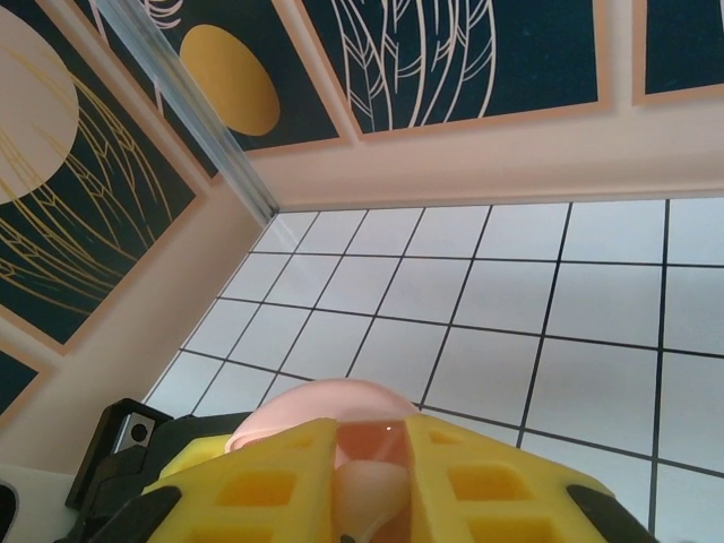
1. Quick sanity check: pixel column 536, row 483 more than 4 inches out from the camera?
No
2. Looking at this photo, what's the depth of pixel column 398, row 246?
Approx. 25 inches
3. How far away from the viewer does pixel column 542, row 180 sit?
Approx. 23 inches
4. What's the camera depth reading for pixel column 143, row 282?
Approx. 27 inches
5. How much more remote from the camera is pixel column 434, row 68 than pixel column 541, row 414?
Approx. 5 inches
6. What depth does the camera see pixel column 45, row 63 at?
Approx. 22 inches
